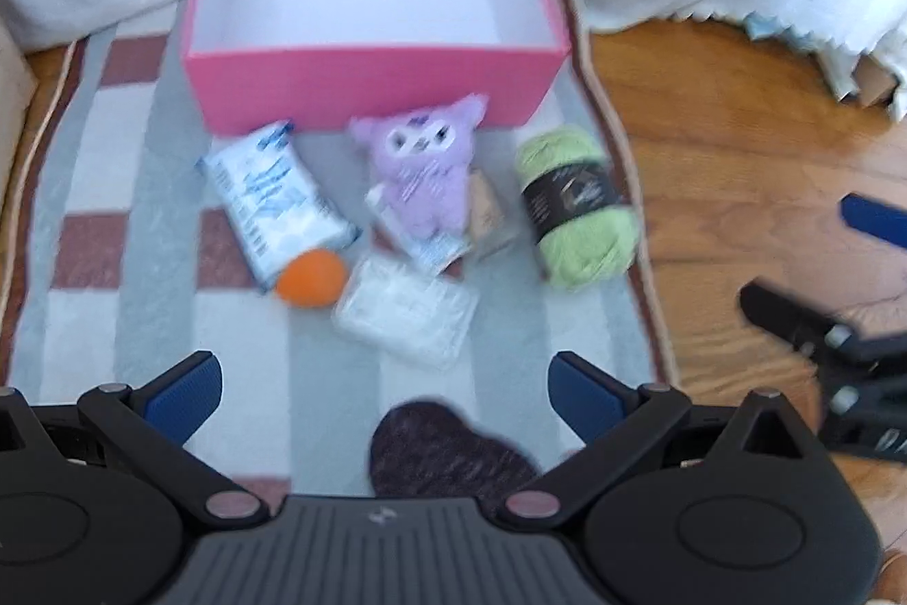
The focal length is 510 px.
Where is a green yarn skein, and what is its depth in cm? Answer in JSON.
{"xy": [576, 204], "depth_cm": 34.7}
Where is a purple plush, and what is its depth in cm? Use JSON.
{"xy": [427, 171], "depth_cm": 35.9}
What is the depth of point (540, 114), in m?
0.461
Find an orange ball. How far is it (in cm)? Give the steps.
Pixel: (309, 275)
Edges: (292, 306), (336, 253)
Size in the image = √((336 - 292)² + (306 - 253)²) = 69 px
Actual size ≈ 4.9 cm
Depth = focal length × actual size / size in the image = 510 × 4.9 / 69 = 36.2 cm
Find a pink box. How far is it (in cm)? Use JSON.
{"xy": [375, 91], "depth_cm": 37.8}
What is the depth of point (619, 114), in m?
0.480
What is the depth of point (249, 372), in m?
0.347
